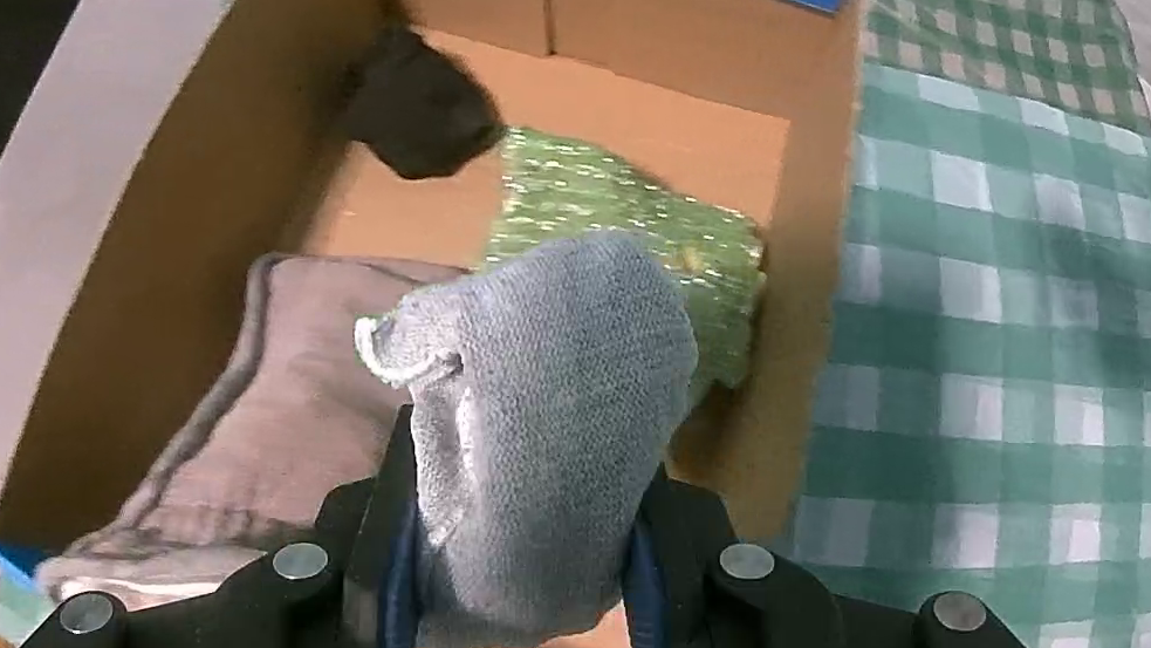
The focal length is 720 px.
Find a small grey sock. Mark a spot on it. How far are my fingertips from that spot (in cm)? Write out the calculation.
Where the fingertips would meet: at (515, 424), depth ≈ 13.1 cm
Small grey sock: at (550, 367), depth ≈ 9.2 cm
Ahead = object depth - fingertip depth = 9.2 - 13.1 = -3.9 cm
Right of the fingertips ≈ 0.5 cm
Down from the fingertips ≈ -1.8 cm
Straight-line distance = √(ahead² + right² + down²) = √((-3.9)² + 0.5² + (-1.8)²) = 4.3 cm
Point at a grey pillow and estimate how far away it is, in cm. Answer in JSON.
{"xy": [296, 420], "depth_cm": 17.9}
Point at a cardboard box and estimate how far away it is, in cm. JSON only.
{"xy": [693, 49], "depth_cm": 31.2}
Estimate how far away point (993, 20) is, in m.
0.748
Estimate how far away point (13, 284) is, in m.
0.331
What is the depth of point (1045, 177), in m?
0.318
